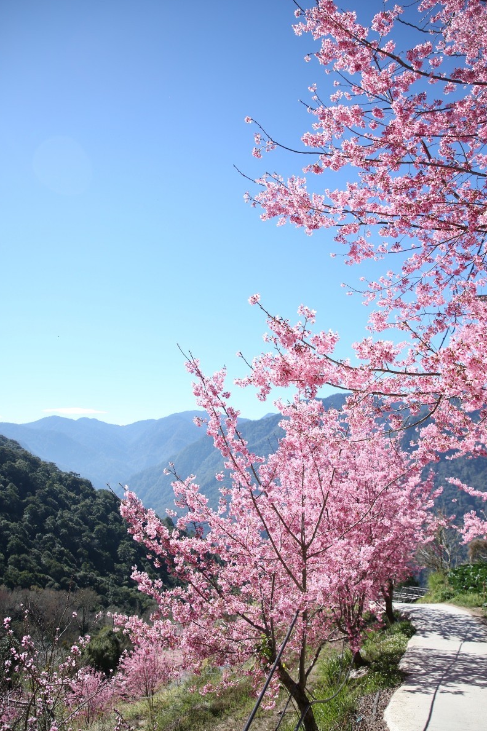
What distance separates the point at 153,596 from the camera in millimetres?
5162

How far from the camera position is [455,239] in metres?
4.02

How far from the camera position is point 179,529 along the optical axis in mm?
5066

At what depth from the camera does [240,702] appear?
27.8 ft

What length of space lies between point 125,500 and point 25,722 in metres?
2.42

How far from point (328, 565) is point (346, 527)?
1.15m

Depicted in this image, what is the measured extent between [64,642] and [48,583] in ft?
50.2

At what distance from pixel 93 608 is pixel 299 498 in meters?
29.0

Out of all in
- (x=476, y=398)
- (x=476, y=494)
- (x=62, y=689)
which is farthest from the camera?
(x=476, y=494)

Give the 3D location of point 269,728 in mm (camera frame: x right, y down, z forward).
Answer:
(444, 6154, 6320)

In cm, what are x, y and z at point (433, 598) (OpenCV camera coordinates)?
(784, 962, 1549)

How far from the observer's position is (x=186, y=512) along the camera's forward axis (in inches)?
209

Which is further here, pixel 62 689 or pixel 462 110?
pixel 62 689

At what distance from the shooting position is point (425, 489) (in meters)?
11.3

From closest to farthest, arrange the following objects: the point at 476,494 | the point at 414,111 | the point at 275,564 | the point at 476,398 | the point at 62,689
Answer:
the point at 476,398 → the point at 414,111 → the point at 275,564 → the point at 62,689 → the point at 476,494

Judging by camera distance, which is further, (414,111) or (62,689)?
(62,689)

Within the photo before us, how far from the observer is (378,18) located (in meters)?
4.14

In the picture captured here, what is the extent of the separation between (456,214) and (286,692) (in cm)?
929

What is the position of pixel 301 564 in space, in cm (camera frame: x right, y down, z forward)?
(72, 247, 466)

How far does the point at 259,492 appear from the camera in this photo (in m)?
5.28

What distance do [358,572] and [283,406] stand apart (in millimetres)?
2954

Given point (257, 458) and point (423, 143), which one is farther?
point (257, 458)

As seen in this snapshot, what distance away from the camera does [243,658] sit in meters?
4.48
